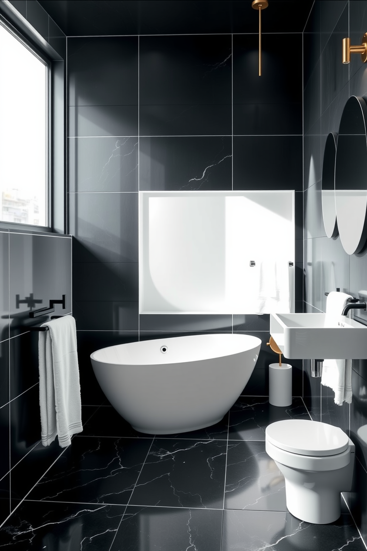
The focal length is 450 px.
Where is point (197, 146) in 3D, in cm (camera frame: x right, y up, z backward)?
(12, 115, -400)

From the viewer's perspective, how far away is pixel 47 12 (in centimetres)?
362

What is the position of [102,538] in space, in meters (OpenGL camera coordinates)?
(-0.39, -1.28, -2.17)

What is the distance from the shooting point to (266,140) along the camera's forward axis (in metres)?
3.98

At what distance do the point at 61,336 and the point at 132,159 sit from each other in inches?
75.0

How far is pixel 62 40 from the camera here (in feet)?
13.1

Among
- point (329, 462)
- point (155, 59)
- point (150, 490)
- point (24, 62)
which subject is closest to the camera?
point (329, 462)

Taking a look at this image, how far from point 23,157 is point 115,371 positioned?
174 cm

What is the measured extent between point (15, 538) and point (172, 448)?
122 centimetres

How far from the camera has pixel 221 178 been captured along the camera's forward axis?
3998 millimetres

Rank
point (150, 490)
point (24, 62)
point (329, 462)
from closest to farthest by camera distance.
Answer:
point (329, 462) → point (150, 490) → point (24, 62)

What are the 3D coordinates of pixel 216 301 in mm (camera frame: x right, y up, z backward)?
(325, -250, -4324)

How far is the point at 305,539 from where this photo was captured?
7.09 feet

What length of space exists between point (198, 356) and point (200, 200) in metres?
1.47

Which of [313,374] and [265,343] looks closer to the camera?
[313,374]

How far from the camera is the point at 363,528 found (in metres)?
2.15

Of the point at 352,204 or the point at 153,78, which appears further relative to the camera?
the point at 153,78

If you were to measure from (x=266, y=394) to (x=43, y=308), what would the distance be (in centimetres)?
221

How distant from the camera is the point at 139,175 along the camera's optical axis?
159 inches

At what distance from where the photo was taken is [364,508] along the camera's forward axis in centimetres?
214

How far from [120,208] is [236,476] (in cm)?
243

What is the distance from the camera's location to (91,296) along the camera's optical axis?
4062mm
